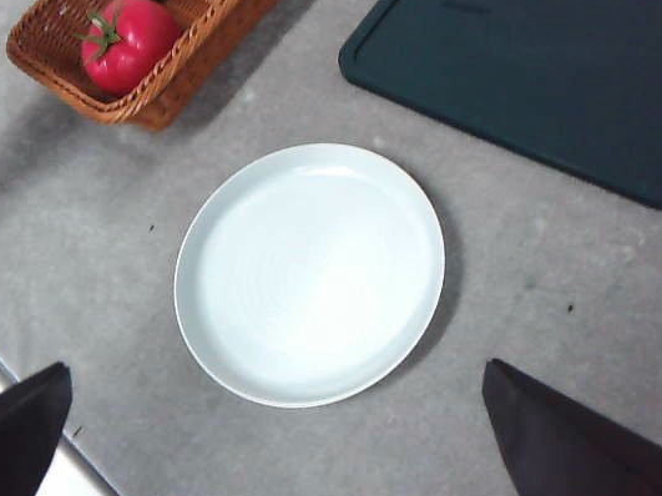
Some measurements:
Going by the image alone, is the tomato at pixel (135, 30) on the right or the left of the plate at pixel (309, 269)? left
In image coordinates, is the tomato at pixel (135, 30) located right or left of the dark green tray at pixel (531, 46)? left
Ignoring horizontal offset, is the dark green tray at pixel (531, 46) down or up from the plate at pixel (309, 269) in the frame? up
